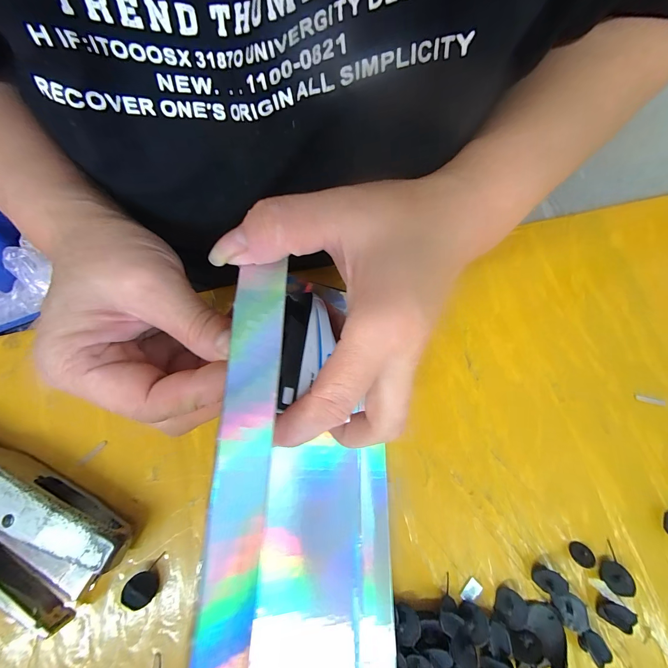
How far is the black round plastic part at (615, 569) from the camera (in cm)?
18.7
